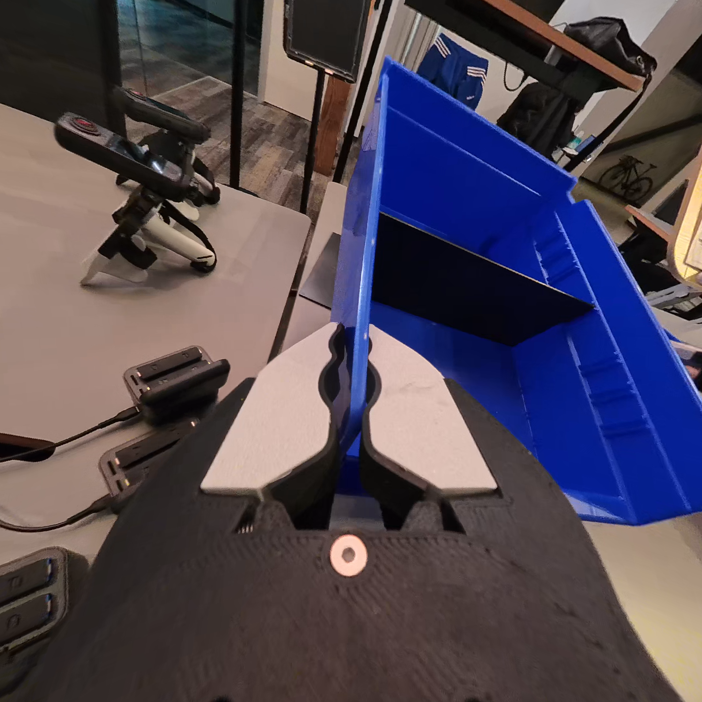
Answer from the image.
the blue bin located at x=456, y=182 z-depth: 284 millimeters
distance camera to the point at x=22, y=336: 314 millimeters
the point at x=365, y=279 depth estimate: 123 millimeters
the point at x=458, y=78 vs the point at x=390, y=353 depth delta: 2300 millimeters
